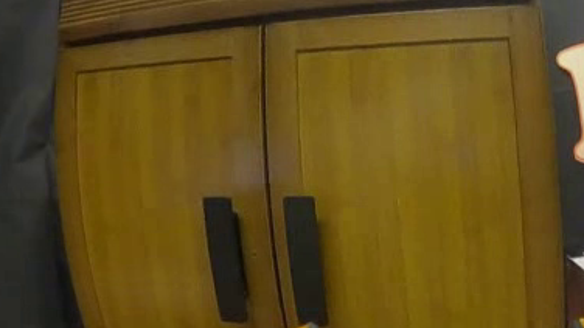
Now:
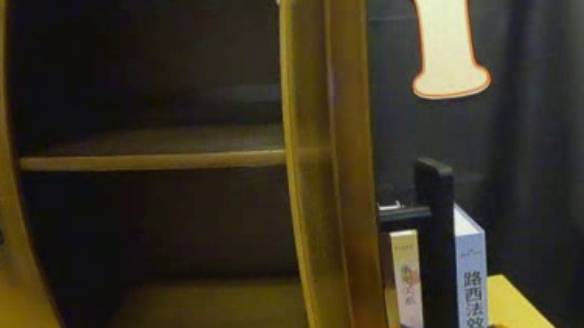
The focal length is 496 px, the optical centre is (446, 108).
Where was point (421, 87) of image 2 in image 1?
[581, 153]
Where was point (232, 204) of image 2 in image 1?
hidden
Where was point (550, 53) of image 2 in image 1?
out of view
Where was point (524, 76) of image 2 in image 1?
out of view
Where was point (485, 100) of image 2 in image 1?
out of view
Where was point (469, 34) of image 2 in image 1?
out of view
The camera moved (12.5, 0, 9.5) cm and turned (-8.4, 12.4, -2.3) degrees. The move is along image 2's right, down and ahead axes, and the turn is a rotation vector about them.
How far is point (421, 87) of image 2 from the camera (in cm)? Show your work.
In image 1: (581, 153)
Lens distortion: too large to triangulate
Estimated depth ≈ 109.5 cm
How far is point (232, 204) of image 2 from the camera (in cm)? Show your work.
In image 1: hidden, so can't triangulate
Estimated depth ≈ 76.9 cm
